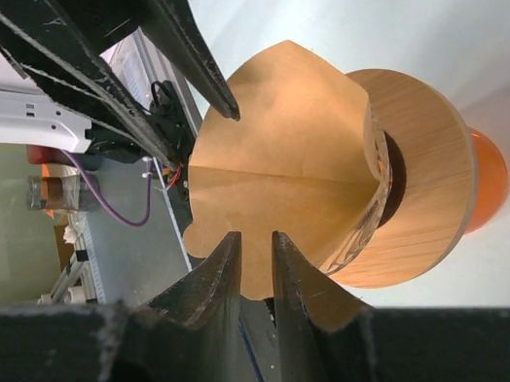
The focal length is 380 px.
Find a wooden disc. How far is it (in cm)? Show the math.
Position in the image: (428, 130)
Endpoints: (400, 282), (416, 80)
Size in the image = √((416 − 400)² + (282 − 80)²) = 203 px
True size ≈ 10.0 cm
Depth = focal length × true size / size in the image = 380 × 10.0 / 203 = 18.7 cm
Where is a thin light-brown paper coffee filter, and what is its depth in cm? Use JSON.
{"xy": [292, 169], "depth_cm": 19.3}
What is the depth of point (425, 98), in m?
0.18
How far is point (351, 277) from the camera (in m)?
0.20
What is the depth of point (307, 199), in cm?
19.2
